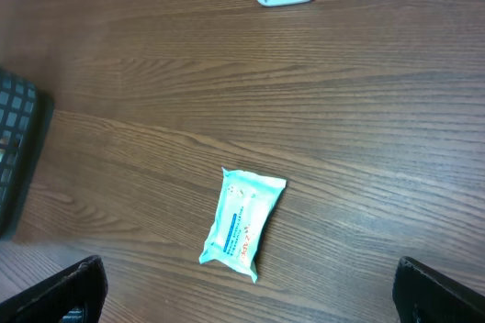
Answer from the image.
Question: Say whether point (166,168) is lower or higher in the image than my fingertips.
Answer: higher

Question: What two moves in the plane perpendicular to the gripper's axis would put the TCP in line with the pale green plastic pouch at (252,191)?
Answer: right by 3 millimetres, down by 113 millimetres

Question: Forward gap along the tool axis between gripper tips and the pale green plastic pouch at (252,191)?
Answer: 249 millimetres

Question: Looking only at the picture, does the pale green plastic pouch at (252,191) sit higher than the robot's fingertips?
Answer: yes

